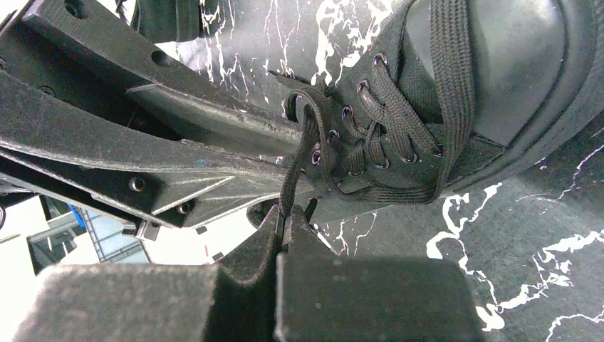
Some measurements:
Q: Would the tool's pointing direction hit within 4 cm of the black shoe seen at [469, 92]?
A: No.
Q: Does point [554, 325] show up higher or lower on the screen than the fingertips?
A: Lower.
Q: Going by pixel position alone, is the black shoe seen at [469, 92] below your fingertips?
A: No.
